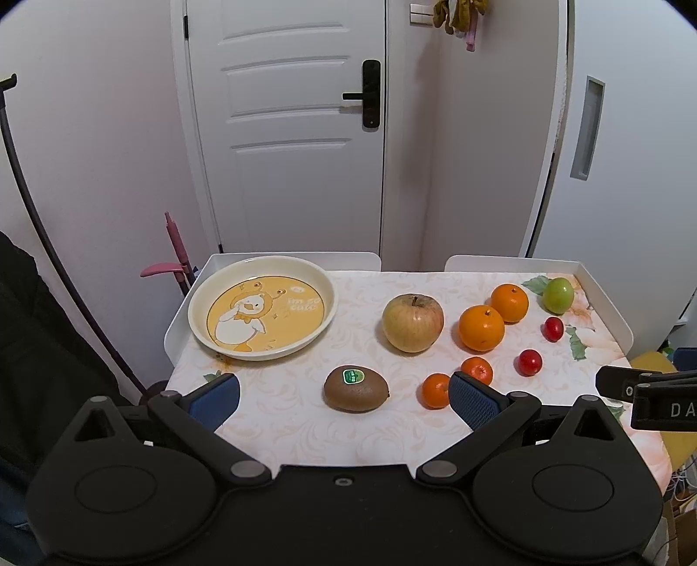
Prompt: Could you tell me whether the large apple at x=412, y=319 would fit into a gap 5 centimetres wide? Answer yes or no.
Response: No

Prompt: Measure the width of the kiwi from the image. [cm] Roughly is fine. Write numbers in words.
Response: Six centimetres

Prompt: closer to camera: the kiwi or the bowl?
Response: The kiwi

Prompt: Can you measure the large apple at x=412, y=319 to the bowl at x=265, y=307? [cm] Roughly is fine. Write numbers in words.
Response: Twenty-one centimetres

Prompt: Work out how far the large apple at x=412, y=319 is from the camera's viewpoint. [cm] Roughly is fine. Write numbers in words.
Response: Thirty-five centimetres

